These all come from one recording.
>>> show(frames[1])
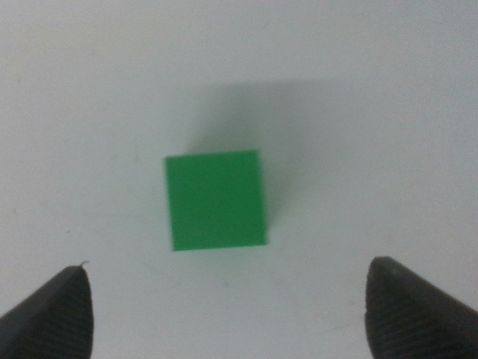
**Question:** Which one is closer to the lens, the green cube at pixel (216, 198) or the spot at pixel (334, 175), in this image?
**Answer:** the green cube at pixel (216, 198)

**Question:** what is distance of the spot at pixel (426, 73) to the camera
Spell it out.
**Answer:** twenty-seven centimetres

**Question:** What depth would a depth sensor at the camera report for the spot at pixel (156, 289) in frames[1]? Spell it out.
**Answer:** twenty-eight centimetres

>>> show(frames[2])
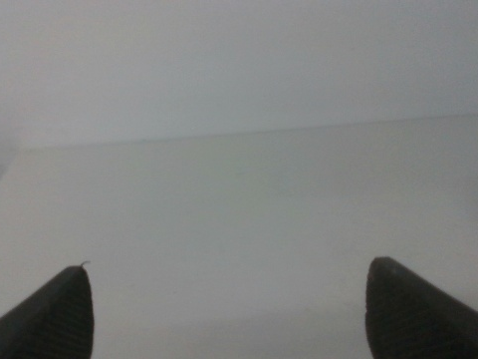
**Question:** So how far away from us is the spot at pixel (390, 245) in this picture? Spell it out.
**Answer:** forty-one centimetres

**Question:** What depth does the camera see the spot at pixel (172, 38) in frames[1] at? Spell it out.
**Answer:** twenty-eight centimetres

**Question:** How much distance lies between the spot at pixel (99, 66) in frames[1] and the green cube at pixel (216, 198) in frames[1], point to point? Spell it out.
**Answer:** twelve centimetres

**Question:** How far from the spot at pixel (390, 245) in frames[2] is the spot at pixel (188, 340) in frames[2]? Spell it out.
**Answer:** twenty centimetres

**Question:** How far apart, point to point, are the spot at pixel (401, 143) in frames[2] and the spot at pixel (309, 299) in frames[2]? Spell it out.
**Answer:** thirty-one centimetres

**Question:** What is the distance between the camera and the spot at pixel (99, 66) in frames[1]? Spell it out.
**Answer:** twenty-eight centimetres

